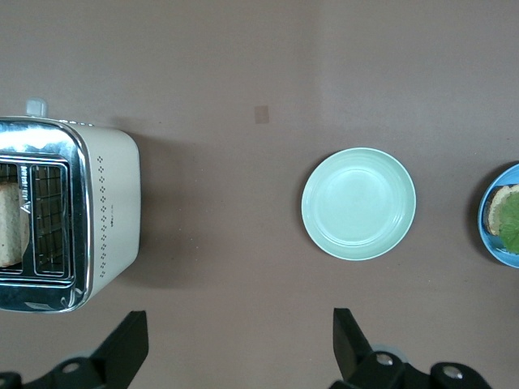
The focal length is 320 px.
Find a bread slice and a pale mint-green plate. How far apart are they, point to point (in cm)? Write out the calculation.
Bread slice: at (10, 223), depth: about 38.8 cm
Pale mint-green plate: at (358, 203), depth: about 56.0 cm
Offset across the image: about 48.6 cm
Depth offset = 56.0 - 38.8 = 17.2 cm
Total distance = sqrt(offset across the image^2 + depth offset^2) = sqrt(48.6^2 + 17.2^2) = 51.6 cm
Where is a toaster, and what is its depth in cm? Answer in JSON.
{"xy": [105, 211], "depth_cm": 42.1}
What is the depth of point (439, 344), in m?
0.608
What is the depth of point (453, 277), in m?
0.587
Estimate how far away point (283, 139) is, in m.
0.550
